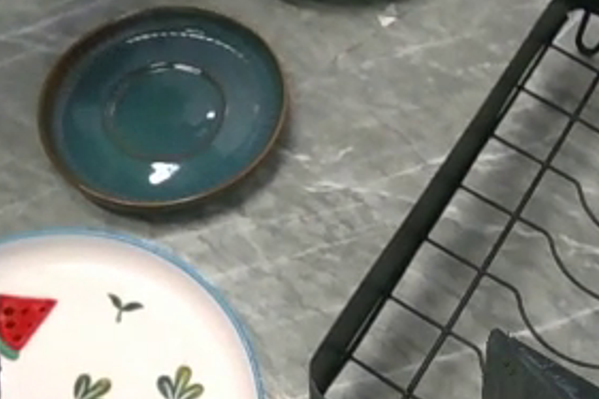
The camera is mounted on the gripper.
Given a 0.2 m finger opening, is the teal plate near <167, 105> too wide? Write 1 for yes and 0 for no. 0
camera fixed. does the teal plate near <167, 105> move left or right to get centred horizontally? Right.
